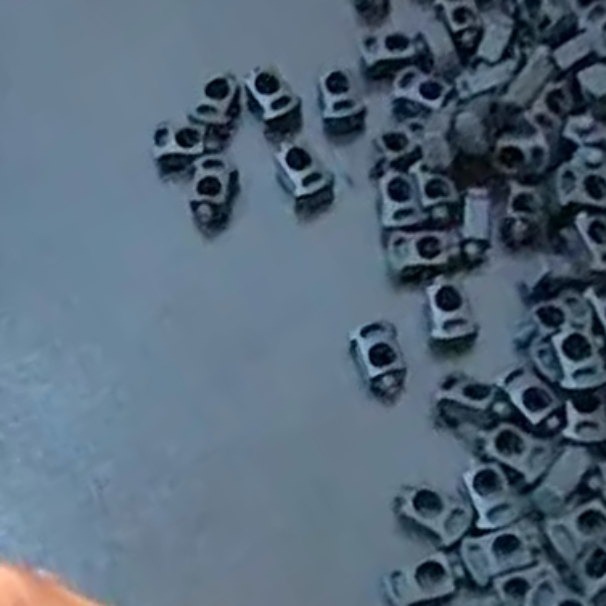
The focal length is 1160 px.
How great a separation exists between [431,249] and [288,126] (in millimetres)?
49

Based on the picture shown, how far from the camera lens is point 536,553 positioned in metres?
0.234

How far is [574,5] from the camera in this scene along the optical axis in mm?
284

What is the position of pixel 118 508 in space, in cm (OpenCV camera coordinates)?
(-4.0, 4.4, 24.8)

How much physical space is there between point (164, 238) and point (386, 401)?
66mm

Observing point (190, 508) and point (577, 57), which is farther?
point (577, 57)

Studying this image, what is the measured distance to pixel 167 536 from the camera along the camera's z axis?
244 millimetres

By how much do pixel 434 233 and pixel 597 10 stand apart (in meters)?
0.069

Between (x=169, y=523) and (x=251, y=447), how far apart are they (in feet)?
0.081

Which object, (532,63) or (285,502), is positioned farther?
(532,63)

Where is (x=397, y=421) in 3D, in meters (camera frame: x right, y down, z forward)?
(0.021, 0.026, 0.254)

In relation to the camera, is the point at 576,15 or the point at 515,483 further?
the point at 576,15

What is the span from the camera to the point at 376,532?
0.238 metres

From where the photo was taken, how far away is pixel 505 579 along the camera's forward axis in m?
0.231

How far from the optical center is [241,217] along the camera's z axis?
277 millimetres

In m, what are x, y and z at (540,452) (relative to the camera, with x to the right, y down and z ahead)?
(0.049, 0.031, 0.242)

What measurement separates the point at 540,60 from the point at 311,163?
58 millimetres

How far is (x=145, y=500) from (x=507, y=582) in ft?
0.256

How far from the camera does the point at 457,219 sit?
267 millimetres

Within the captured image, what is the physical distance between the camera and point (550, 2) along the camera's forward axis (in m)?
0.285

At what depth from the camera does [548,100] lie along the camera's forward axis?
27.1 centimetres
